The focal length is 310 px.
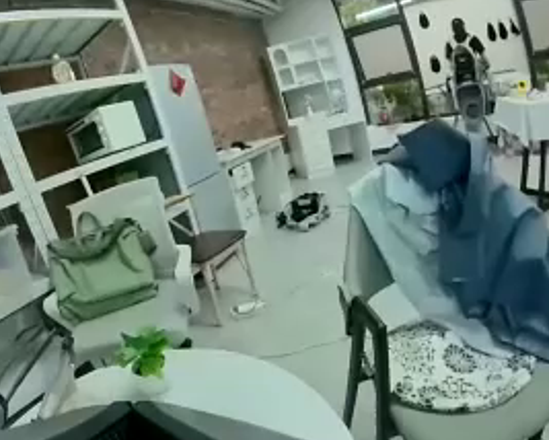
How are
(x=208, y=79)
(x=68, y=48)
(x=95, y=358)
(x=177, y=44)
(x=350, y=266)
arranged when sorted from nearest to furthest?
(x=350, y=266)
(x=95, y=358)
(x=68, y=48)
(x=177, y=44)
(x=208, y=79)

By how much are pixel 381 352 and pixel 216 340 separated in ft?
3.635

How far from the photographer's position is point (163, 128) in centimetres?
177.1

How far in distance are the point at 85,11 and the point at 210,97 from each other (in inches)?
79.58

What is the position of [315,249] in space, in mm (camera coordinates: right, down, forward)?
(288, 203, 2293)

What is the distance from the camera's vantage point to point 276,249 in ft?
7.861

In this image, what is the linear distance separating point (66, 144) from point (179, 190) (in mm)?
827

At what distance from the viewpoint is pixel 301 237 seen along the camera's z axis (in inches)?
99.93

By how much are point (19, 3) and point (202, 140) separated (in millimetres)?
1712

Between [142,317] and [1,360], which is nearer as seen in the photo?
[142,317]

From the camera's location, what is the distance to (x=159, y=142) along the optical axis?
172.5 centimetres

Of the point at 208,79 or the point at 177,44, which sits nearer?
the point at 177,44

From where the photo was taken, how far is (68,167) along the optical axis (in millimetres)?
1707

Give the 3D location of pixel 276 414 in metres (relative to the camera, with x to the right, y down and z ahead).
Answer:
(0.017, 0.222, 0.338)

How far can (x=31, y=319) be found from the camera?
1.416 m

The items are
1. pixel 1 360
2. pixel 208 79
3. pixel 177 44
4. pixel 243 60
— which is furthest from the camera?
pixel 243 60

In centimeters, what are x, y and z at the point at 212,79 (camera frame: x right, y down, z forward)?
(-59.9, -159.1, 340.5)

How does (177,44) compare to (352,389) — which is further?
(177,44)

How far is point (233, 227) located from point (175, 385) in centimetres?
208.7

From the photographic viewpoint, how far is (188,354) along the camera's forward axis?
1.485ft

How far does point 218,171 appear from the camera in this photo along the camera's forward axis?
7.598 feet

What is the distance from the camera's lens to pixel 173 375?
0.411 meters

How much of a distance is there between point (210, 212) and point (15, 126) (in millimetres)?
1417
